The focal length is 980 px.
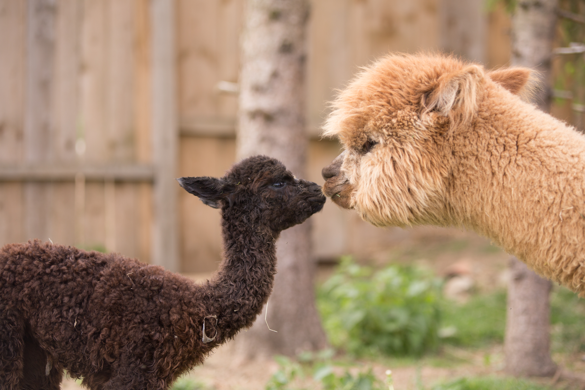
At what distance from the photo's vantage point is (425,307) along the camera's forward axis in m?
10.9

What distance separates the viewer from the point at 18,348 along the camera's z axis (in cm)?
452

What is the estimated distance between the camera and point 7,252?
4.79 m

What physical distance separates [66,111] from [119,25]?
1.45 metres

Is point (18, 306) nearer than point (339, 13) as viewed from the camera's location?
Yes

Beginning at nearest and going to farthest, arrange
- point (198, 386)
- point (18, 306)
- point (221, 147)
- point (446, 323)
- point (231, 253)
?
1. point (18, 306)
2. point (231, 253)
3. point (198, 386)
4. point (446, 323)
5. point (221, 147)

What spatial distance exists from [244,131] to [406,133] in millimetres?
5395

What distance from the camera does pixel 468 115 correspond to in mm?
4547

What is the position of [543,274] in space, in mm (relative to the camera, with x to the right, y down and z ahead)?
(1210, 384, 4695)

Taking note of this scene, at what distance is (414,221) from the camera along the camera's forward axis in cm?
524

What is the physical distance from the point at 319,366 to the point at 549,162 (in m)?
3.89

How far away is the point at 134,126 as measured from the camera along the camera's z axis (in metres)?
13.8

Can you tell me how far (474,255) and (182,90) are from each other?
5.89m

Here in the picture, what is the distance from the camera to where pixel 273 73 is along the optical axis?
9.95m

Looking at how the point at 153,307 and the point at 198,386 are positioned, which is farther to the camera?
the point at 198,386

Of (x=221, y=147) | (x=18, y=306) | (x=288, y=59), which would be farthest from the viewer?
(x=221, y=147)

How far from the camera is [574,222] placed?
434 centimetres

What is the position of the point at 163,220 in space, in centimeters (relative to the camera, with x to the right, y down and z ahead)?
(-182, 36, 1372)

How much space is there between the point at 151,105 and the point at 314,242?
3.65m

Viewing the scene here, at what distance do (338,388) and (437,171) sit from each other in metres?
3.52

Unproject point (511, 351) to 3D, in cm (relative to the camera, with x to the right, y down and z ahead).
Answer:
(201, 143, 895)

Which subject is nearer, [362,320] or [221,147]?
[362,320]

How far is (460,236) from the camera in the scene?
18.3 m
